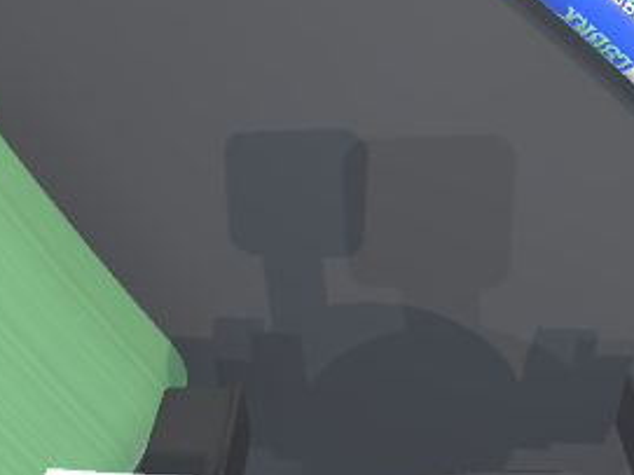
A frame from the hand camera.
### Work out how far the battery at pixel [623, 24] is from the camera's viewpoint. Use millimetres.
114

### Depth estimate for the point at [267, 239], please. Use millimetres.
188

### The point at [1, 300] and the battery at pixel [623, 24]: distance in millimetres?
162

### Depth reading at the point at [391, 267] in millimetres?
180

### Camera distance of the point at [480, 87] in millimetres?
146

